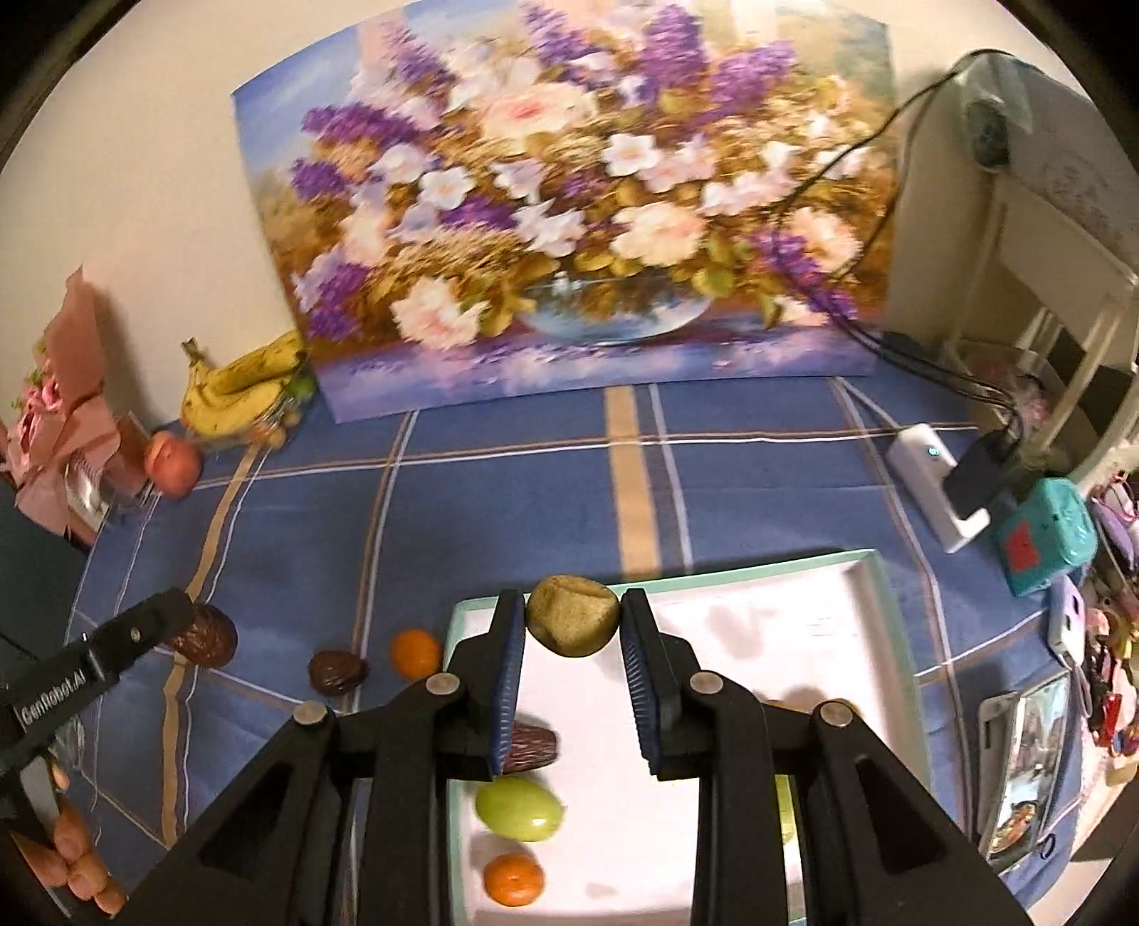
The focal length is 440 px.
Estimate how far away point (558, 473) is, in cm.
35.1
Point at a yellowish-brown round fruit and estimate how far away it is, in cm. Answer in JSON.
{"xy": [571, 612], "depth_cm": 11.0}
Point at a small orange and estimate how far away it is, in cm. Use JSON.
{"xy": [417, 654], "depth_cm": 25.3}
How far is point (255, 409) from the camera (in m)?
0.39
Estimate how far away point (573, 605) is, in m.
0.11
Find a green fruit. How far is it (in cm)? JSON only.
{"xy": [516, 808], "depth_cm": 18.4}
